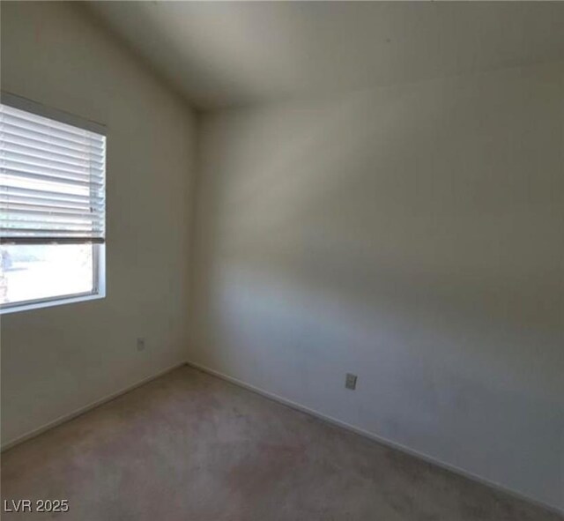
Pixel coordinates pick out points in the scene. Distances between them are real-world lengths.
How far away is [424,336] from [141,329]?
2.20 metres

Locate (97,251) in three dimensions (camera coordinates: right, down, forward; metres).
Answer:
(-1.36, -0.06, 2.32)

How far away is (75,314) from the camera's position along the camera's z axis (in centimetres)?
216

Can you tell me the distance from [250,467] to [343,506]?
0.55 m

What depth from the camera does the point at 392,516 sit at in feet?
5.33

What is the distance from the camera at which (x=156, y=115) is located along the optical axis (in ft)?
8.32

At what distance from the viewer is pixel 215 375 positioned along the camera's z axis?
116 inches

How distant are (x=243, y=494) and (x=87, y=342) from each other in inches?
58.0

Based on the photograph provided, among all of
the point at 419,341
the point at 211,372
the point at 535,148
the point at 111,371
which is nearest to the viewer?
the point at 535,148

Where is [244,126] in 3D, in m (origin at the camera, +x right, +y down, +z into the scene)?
(-0.32, -1.14, 2.67)

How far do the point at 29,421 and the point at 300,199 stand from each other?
2.31m

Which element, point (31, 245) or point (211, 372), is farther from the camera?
point (211, 372)

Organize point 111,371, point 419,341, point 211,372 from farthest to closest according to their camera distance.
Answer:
point 211,372 > point 111,371 > point 419,341

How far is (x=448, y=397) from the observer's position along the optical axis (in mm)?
1969

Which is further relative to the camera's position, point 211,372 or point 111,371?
point 211,372

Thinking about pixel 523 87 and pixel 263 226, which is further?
pixel 263 226

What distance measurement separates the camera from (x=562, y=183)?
1.63 meters

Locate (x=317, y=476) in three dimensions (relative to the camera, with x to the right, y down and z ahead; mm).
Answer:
(209, 1265, 1844)

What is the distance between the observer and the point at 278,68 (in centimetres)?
212

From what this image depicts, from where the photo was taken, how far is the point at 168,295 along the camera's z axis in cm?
287

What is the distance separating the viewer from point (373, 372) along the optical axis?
7.25 ft

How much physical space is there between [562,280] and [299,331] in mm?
1648

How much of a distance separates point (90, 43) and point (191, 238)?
5.25 feet
